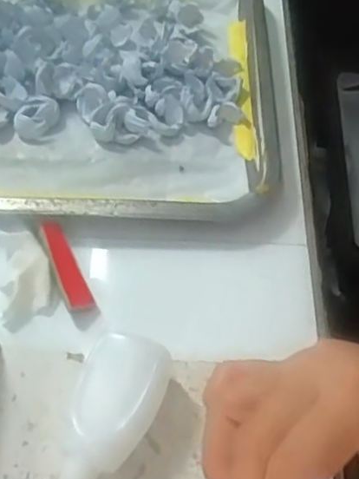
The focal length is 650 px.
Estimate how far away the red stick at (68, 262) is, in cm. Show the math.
Endpoints: (47, 221), (84, 313)
Physical span: about 5.8 cm
Span in the image = sqrt((84 - 47)^2 + (313 - 221)^2) = 99 px
Distance = focal length * physical span / span in the image = 650 * 5.8 / 99 = 38.1 cm
